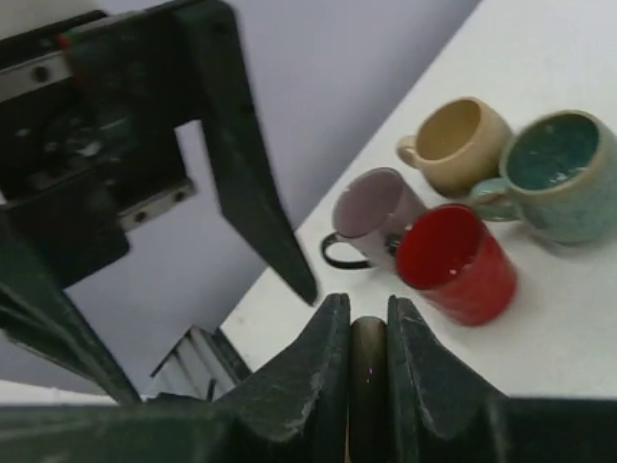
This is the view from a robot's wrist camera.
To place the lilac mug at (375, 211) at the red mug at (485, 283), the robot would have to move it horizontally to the right in the image.
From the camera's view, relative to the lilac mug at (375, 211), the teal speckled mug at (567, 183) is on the right.
